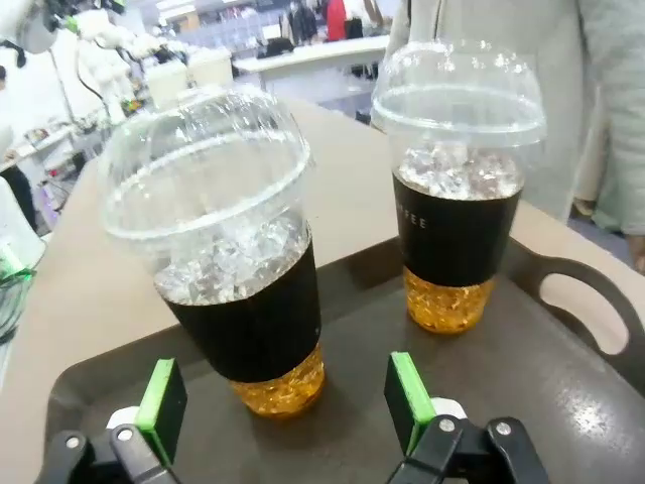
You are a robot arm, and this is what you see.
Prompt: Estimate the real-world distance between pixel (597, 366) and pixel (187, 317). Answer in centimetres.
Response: 25.1 cm

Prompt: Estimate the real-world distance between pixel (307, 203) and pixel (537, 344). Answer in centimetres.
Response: 29.5 cm

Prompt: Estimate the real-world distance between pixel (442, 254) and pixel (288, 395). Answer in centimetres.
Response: 11.7 cm

